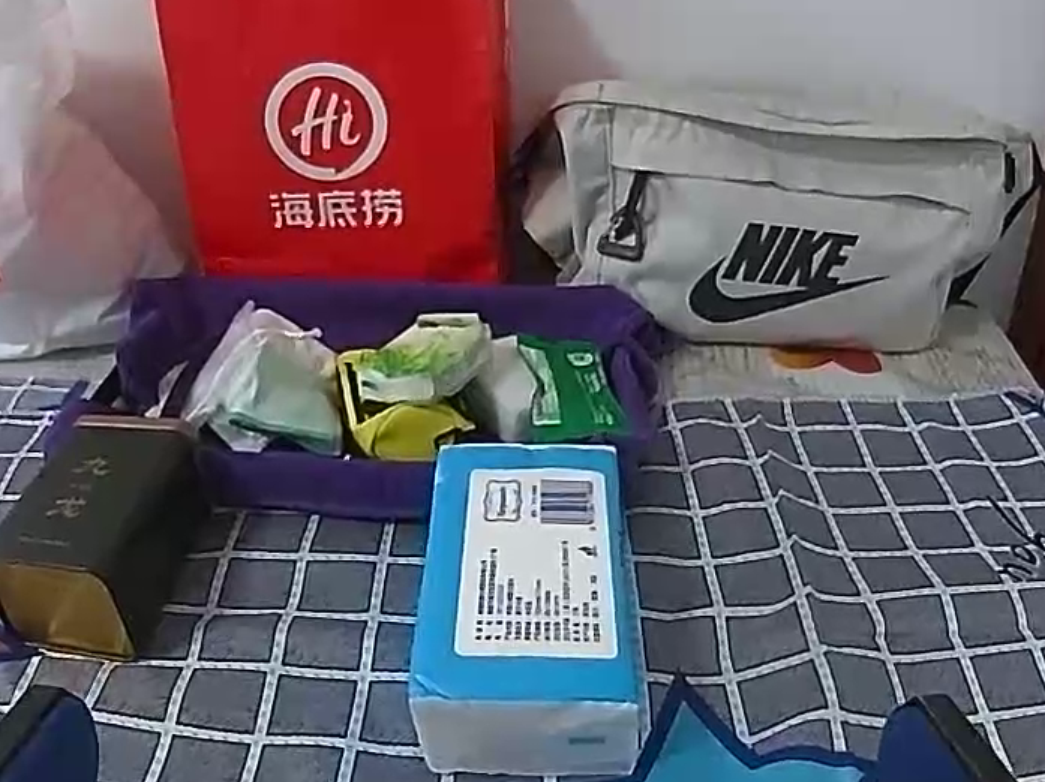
Query: Is this statement false or true: the blue tissue pack is smaller than the grey waist bag located at (x=766, y=220) in real life?
A. true B. false
Result: A. true
Query: Suppose someone pokes the grey waist bag located at (x=766, y=220) so it slides left in the picture; does it go away from the centre or toward the centre of the frame?
A. away from the centre B. toward the centre
Result: B. toward the centre
Query: Hit the red paper bag located at (x=341, y=78) sideways toward the nearest side edge of the frame. Which way is that, right or left?
A. right B. left
Result: B. left
Query: Would it be a mistake to say the blue tissue pack is bigger than the grey waist bag located at (x=766, y=220)?
A. no B. yes
Result: B. yes
